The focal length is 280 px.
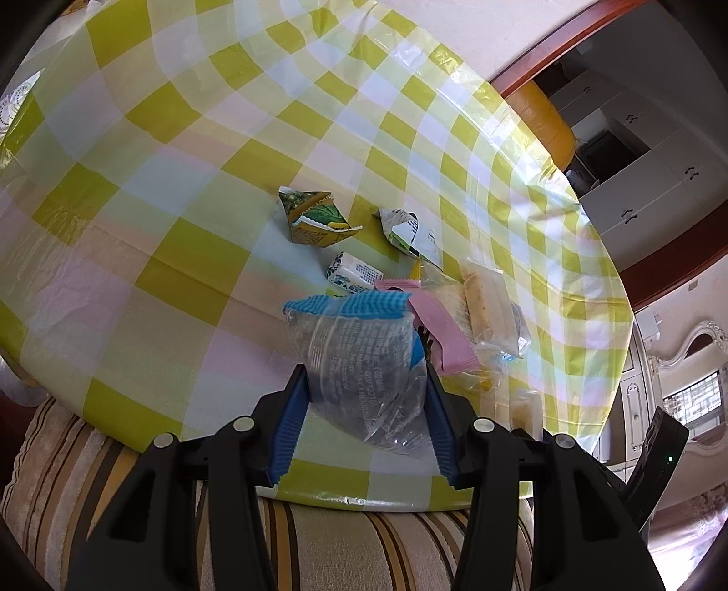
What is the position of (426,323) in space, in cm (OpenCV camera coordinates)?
(3.5, 1.2, 15.9)

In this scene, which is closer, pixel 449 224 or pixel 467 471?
pixel 467 471

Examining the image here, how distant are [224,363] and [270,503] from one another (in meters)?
0.08

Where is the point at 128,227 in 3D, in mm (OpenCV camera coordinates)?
(-145, -46, 122)

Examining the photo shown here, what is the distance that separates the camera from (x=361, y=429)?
0.10 meters

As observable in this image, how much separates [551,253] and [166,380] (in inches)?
24.29

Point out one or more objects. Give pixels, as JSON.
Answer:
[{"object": "clear blue-edged snack bag", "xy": [360, 355]}]

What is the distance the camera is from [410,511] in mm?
157

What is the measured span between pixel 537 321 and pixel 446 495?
0.33 m

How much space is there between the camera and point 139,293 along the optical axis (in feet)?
0.38

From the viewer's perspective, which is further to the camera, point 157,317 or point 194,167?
point 194,167

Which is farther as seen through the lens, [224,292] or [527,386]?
[527,386]

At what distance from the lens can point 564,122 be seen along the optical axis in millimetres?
982

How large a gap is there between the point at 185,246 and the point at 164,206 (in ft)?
0.12

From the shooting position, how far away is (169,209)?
0.14m

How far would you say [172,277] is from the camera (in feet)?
0.43

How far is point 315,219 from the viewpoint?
171mm

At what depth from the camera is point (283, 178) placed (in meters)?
0.21
